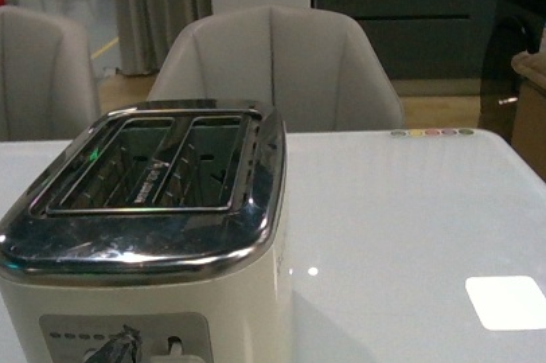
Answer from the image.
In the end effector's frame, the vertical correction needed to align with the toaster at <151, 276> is 0.078 m down.
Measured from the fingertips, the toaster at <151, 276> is 0.164 m away.
